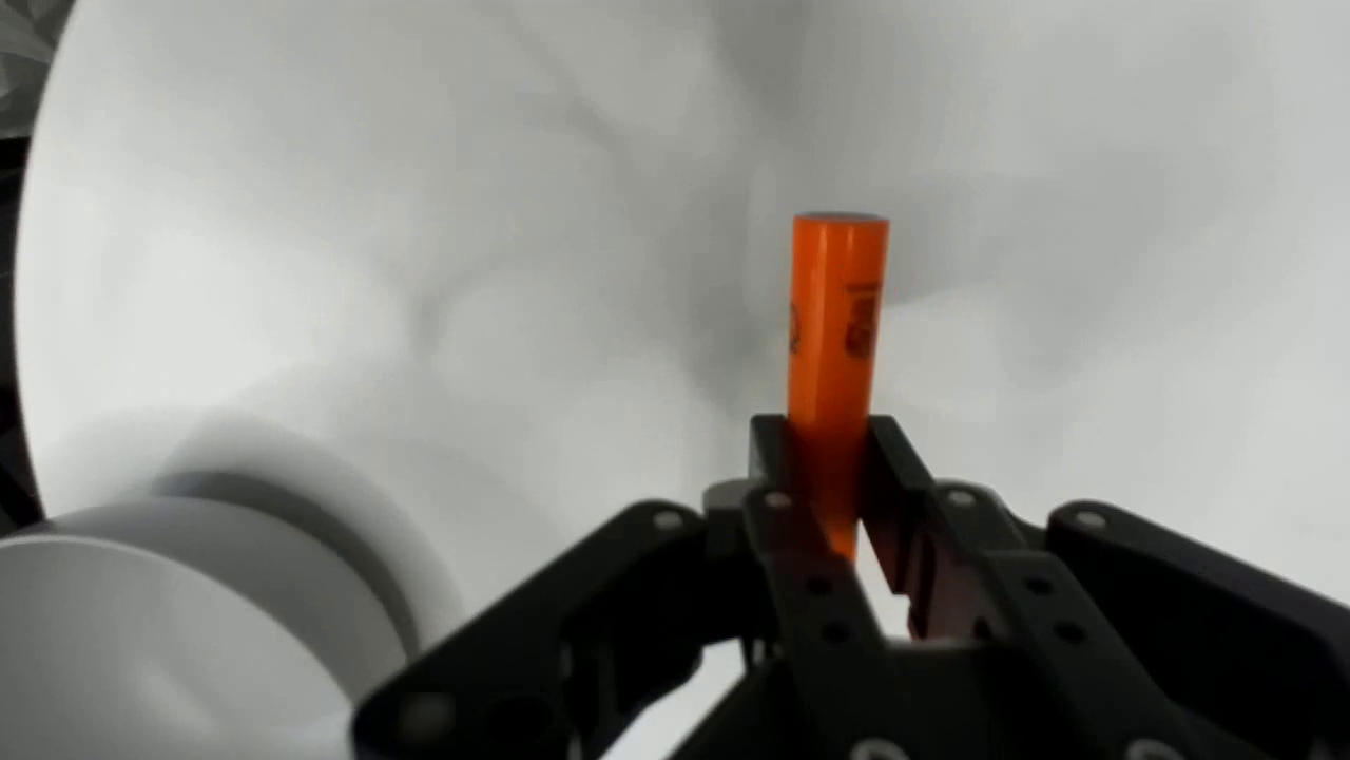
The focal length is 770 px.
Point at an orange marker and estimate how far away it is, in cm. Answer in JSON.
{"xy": [836, 239], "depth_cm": 15.0}
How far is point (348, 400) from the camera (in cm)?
27.6
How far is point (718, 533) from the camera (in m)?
0.13
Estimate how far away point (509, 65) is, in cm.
22.6
